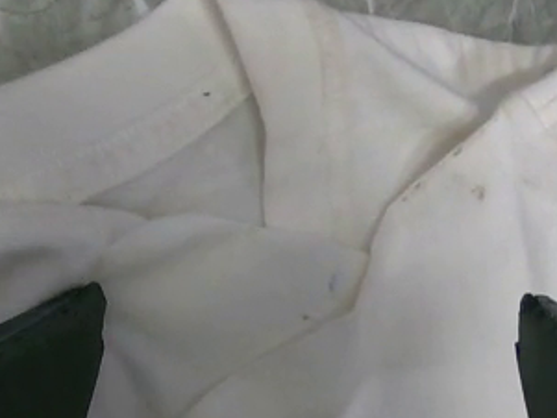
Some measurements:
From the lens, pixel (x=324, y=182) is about 0.191 m away.
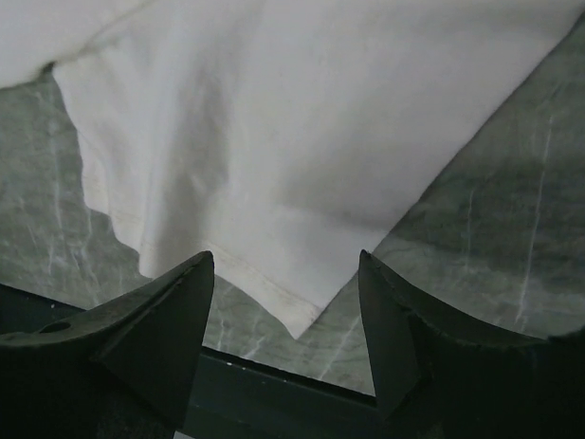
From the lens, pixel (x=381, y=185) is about 0.155 m away.
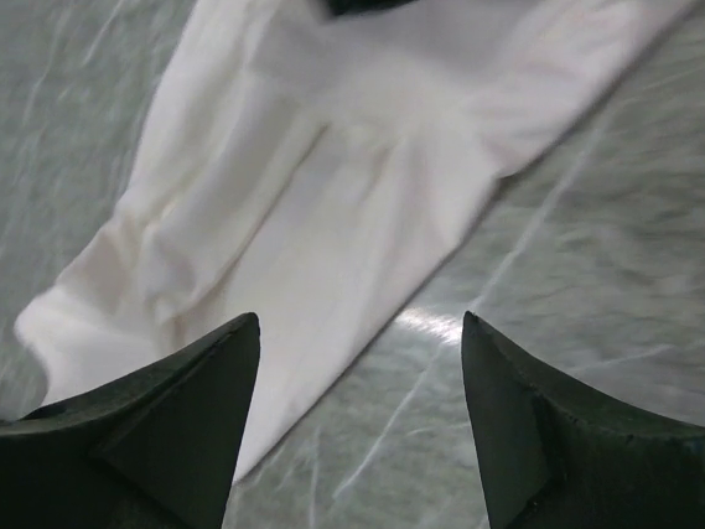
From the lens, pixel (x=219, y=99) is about 0.336 m away.
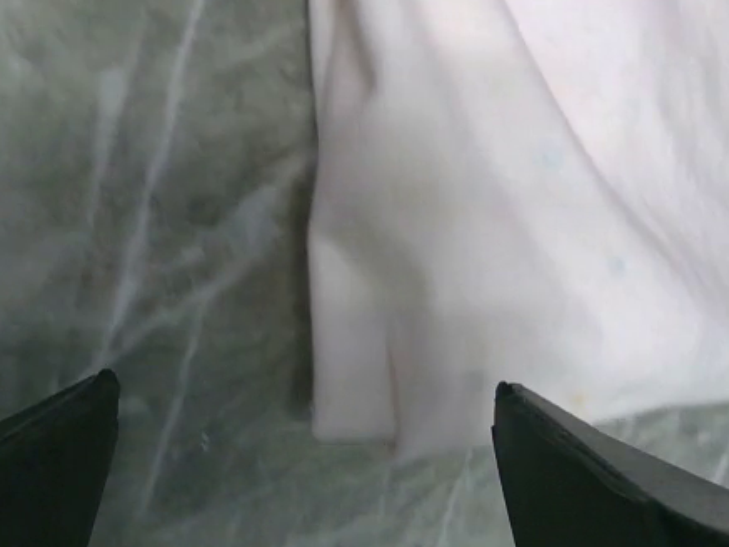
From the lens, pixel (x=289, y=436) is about 0.179 m away.
